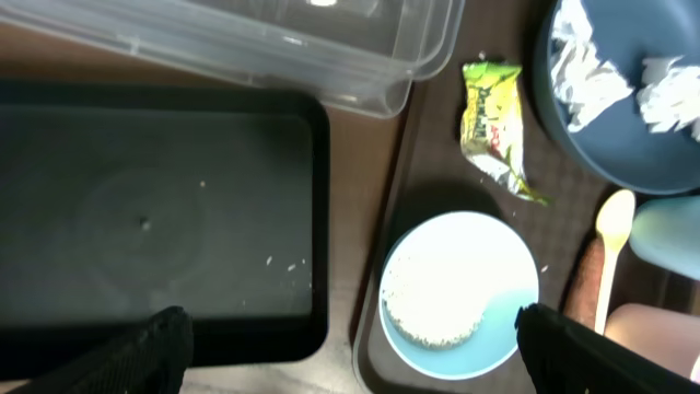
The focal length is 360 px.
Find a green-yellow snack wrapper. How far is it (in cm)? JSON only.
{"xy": [492, 119], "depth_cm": 28.6}
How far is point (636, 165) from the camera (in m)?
0.298
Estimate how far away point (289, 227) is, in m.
0.276
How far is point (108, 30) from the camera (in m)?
0.250
